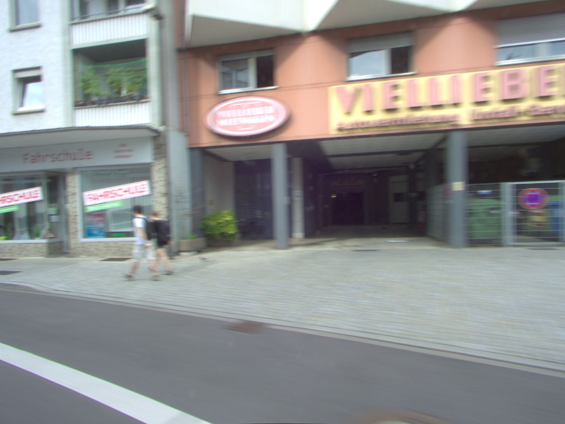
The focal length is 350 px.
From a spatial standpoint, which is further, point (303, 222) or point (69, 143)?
point (303, 222)

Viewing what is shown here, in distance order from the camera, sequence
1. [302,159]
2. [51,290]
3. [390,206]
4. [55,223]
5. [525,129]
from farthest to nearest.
[390,206] > [302,159] > [55,223] > [525,129] > [51,290]

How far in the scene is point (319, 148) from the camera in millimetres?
13449

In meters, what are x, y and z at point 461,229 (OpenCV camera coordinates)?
(5.50, 0.52, 10.67)

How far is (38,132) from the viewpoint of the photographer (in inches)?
416

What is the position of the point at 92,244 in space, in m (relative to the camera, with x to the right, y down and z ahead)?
(-6.44, 1.07, 11.72)

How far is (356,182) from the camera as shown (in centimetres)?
2558

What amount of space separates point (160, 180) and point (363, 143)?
7.19 meters

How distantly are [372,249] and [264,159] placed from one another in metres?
6.65

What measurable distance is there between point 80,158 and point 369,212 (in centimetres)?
1905

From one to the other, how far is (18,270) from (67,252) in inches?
121

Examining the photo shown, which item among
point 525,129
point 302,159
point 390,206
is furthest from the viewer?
point 390,206

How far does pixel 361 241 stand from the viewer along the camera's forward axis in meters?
13.3

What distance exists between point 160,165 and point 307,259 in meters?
5.58

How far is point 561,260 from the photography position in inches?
329

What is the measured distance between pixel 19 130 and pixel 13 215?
3342 millimetres

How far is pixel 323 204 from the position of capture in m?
24.6

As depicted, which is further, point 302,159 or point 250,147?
point 302,159

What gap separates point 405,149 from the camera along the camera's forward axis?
14151 millimetres

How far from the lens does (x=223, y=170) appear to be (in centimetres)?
1589

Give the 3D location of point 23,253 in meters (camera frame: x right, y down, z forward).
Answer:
(-9.27, 1.41, 12.38)

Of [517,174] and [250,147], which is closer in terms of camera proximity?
[250,147]

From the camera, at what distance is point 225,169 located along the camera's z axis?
1590cm
